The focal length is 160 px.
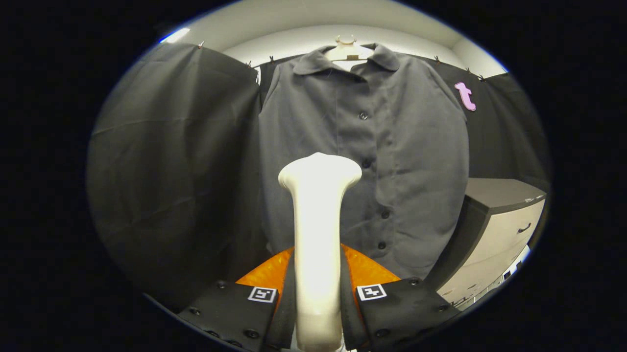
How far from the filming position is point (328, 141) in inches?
11.44

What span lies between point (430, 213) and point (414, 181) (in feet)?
0.265

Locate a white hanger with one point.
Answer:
[347,50]

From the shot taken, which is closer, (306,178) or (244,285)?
(244,285)

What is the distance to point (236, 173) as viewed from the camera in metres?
0.830

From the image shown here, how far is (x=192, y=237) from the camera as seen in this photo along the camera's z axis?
1.698 feet

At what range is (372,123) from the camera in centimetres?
26.1

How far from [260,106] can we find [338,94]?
106.0cm

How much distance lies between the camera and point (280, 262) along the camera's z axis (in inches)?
4.21

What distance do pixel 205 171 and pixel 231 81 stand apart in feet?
2.363

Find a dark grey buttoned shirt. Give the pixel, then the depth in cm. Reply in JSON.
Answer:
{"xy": [372, 161], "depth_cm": 27.4}

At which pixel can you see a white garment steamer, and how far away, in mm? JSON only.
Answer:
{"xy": [318, 215], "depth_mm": 121}

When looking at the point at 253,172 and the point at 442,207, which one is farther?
the point at 253,172

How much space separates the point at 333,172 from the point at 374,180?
160 millimetres

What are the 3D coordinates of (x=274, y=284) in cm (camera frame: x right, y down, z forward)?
(-2.6, 7.2, 7.7)

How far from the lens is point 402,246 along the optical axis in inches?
10.26

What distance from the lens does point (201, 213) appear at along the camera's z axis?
577mm

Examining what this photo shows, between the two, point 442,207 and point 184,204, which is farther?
point 184,204

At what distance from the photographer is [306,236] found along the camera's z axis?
11.2 centimetres

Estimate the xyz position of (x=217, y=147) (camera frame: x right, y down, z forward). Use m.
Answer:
(-0.494, -0.199, 0.667)
